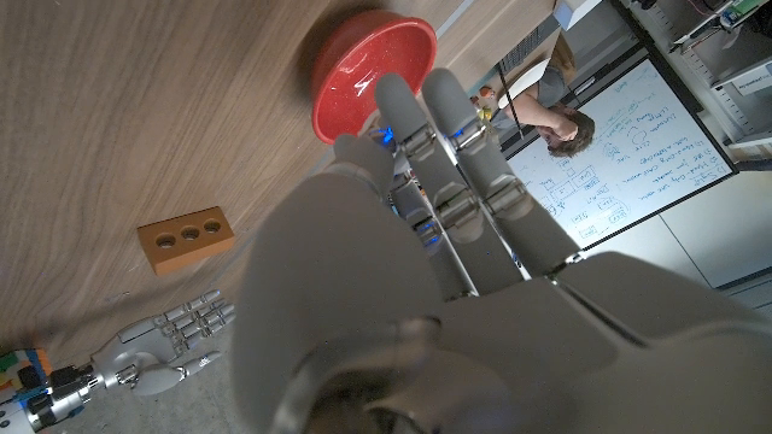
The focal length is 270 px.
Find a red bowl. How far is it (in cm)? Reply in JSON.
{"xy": [387, 41], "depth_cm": 32.0}
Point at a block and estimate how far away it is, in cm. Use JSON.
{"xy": [181, 240], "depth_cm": 36.6}
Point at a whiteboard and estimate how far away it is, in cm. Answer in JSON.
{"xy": [653, 160], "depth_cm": 162.8}
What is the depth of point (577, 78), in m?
1.765
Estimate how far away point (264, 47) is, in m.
0.242
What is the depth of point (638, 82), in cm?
160.6
